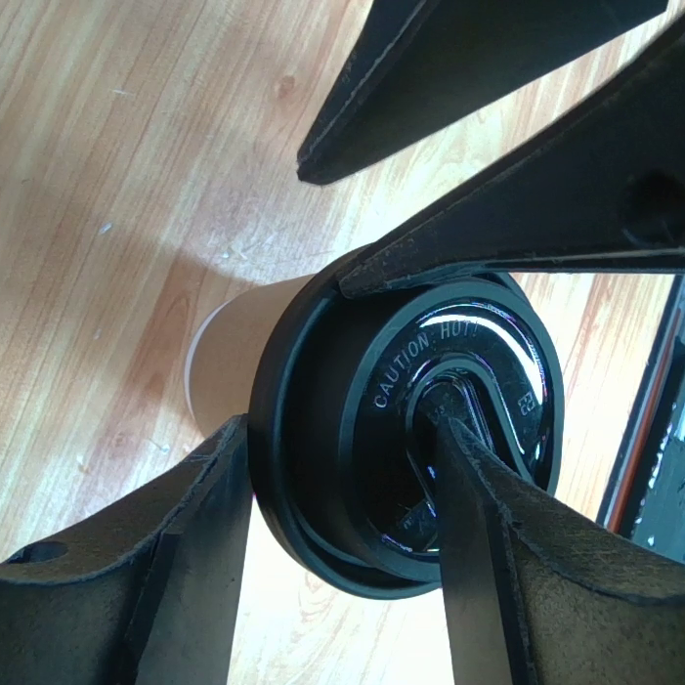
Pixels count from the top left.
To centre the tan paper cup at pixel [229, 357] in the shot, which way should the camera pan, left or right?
Left
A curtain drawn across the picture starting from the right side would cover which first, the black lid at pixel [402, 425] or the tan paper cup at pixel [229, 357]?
The black lid
